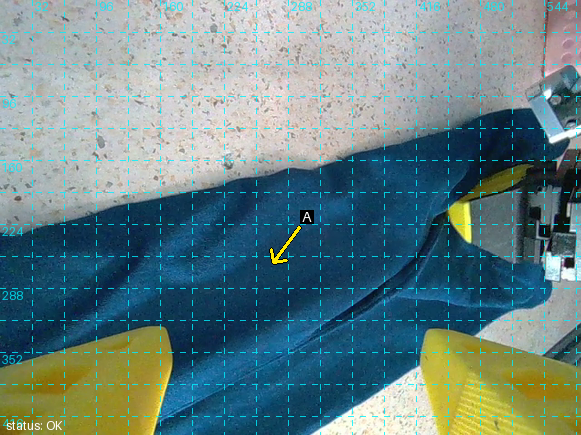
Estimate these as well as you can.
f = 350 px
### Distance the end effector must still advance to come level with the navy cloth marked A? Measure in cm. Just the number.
10.9

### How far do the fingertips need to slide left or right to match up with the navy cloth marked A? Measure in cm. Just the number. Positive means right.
-1.3

